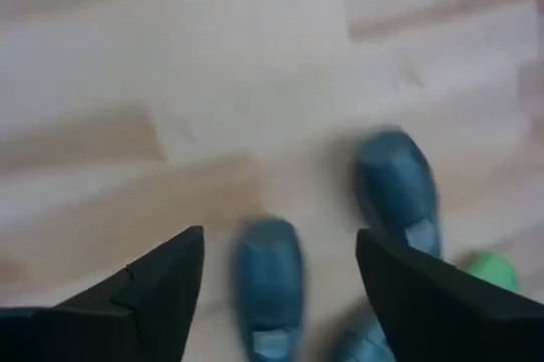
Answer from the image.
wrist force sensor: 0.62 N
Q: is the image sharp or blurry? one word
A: Blurry
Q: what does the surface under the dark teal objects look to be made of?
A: It looks like wood, or a wood-look laminate.
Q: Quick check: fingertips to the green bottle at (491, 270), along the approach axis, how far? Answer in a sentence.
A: Along the tool axis, the green bottle at (491, 270) sits beyond the tool tip by 11.8 cm.
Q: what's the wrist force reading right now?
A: 0.62 N
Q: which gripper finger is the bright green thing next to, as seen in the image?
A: the right one
